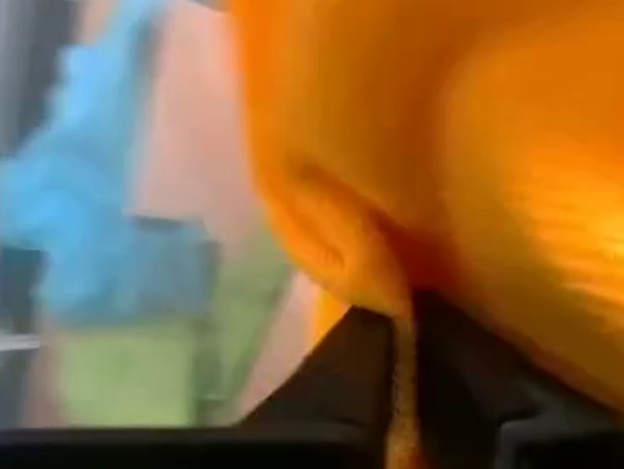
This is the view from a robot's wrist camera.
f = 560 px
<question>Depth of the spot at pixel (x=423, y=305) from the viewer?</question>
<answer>94mm.</answer>
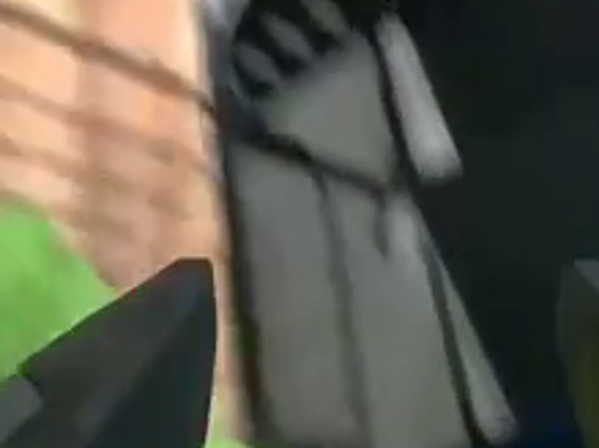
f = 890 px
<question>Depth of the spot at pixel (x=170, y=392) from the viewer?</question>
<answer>83mm.</answer>
